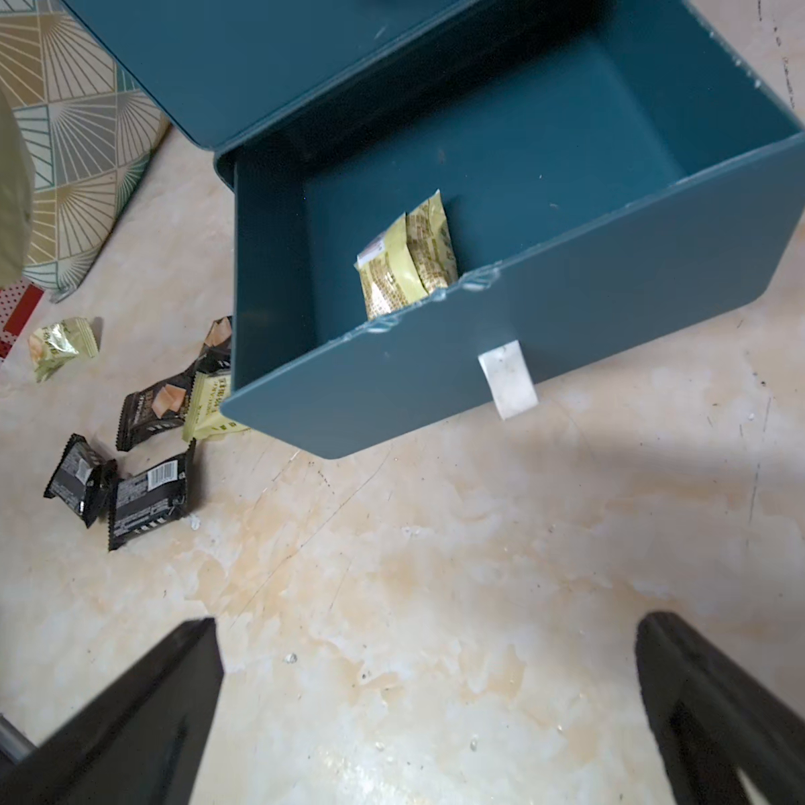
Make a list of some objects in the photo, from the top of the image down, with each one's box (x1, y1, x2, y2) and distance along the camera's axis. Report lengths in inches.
black snack packet: [195, 316, 232, 374], 14.0 in
black snack packet: [115, 362, 195, 451], 14.4 in
black snack packet: [44, 434, 117, 527], 14.3 in
black snack packet: [108, 441, 195, 551], 13.2 in

